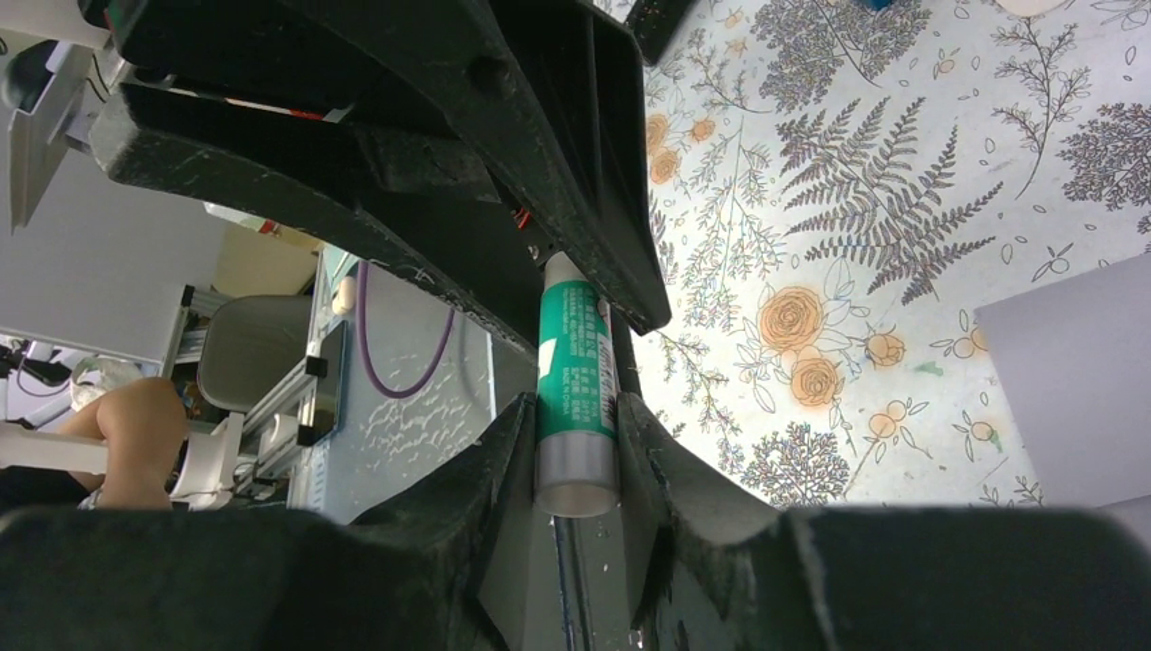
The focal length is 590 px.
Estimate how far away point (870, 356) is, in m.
0.302
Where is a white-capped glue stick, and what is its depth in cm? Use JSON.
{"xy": [577, 475], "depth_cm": 12.3}
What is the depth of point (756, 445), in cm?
33.3
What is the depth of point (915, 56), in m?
0.331
